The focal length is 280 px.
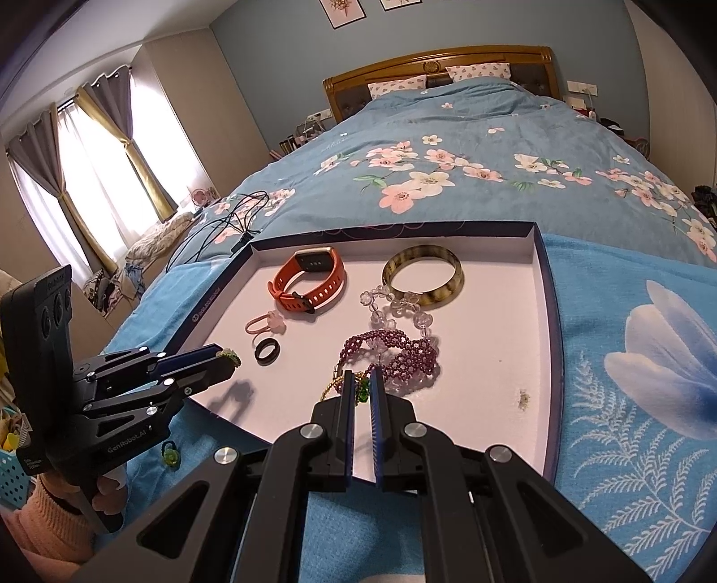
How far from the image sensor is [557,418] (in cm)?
8.9

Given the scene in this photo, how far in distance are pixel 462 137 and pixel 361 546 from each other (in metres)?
0.94

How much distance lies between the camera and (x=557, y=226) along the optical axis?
299mm

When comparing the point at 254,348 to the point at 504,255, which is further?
the point at 254,348

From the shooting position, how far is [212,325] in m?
0.26

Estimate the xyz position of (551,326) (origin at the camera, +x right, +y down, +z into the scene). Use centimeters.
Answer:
(10.4, 0.9, 12.4)

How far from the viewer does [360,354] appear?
0.18m

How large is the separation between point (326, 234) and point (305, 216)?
0.28 meters

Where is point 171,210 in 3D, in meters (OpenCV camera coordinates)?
(-1.697, -0.907, 1.939)

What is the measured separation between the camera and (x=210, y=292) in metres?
0.26

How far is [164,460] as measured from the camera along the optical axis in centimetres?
15.7

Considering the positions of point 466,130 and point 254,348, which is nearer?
point 254,348

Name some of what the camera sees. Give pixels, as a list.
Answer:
- chain (334, 385)

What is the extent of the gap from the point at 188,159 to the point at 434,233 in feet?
8.65

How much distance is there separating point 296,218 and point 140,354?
0.41 m

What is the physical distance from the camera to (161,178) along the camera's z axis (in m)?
1.78

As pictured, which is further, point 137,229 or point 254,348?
point 137,229

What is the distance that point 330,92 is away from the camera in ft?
5.72
